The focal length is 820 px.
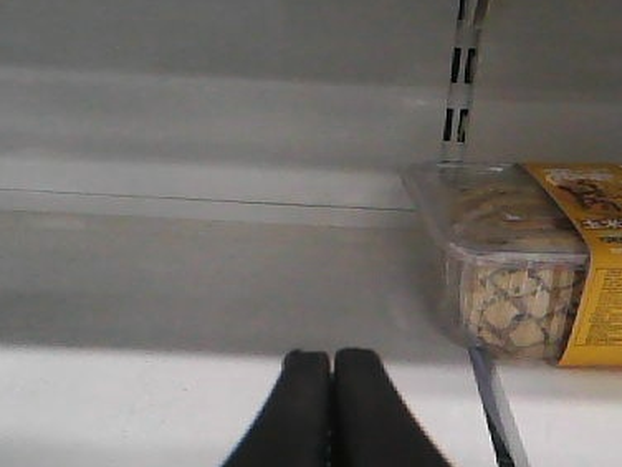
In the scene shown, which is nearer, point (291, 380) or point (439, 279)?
point (291, 380)

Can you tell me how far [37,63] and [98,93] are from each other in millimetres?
51

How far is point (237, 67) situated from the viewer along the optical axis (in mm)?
638

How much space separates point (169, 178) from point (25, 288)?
6.14 inches

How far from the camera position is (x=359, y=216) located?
26.83 inches

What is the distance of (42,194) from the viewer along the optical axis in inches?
27.06

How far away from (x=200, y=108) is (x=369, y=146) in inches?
5.47

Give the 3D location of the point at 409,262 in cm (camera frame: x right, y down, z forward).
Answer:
(7.7, 2.2, 62.8)

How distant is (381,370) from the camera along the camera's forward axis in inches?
4.36

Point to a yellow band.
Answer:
[596,257]

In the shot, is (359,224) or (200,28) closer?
(200,28)

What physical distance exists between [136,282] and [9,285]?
0.281 feet

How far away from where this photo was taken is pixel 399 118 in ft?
2.13

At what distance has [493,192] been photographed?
539 millimetres

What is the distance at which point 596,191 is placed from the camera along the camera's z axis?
52.8cm

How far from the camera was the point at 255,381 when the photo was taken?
485mm

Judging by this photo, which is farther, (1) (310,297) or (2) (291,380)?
(1) (310,297)

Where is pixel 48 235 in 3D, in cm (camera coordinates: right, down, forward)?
(-20.4, 0.2, 65.0)
